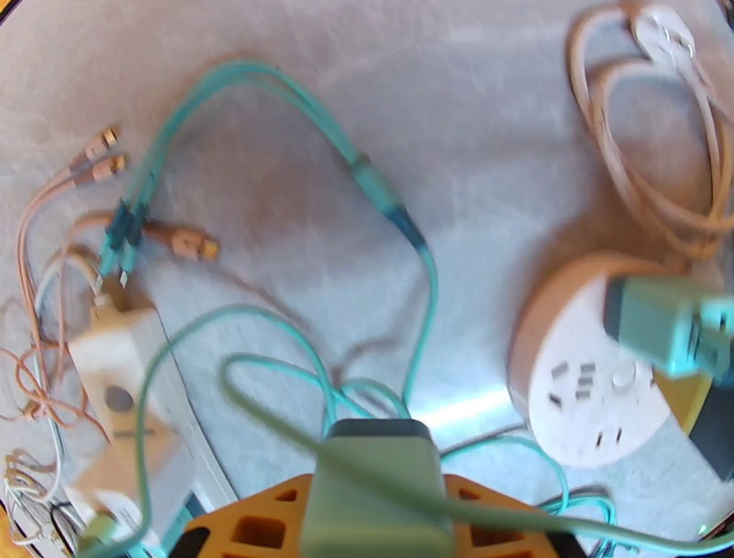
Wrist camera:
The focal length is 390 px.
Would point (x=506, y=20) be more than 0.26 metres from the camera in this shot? no
